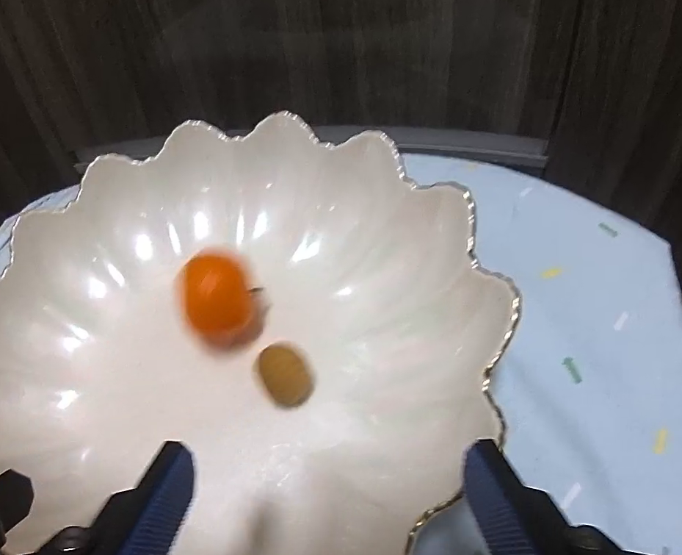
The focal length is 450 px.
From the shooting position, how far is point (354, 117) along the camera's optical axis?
1.491 ft

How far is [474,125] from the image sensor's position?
0.443m

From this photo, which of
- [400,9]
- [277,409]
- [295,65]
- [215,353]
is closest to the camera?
[277,409]

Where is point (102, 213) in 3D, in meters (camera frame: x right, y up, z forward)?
(-0.151, 0.044, 0.260)

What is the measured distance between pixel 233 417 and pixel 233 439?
12mm

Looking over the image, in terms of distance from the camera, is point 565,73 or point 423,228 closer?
point 423,228

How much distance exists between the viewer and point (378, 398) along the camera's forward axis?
0.683 ft

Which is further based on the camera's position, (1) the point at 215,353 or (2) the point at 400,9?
(2) the point at 400,9

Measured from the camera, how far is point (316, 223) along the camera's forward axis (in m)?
0.263

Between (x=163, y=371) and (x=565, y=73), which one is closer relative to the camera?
(x=163, y=371)

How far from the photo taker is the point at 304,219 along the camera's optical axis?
0.265m

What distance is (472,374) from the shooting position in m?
0.169

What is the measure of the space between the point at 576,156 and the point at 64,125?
60.8 cm

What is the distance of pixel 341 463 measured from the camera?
19.1cm

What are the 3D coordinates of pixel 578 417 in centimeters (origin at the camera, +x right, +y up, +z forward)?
(12.2, -6.8, 20.0)

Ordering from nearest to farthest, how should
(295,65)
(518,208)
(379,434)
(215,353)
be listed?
(379,434) < (215,353) < (518,208) < (295,65)

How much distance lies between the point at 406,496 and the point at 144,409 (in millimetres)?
144

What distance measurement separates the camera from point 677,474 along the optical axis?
168mm

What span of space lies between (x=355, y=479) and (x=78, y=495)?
0.458 feet

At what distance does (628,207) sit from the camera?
48.2 centimetres

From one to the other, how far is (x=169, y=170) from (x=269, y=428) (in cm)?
17.3

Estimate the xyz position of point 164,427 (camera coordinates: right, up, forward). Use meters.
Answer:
(-0.090, -0.075, 0.209)
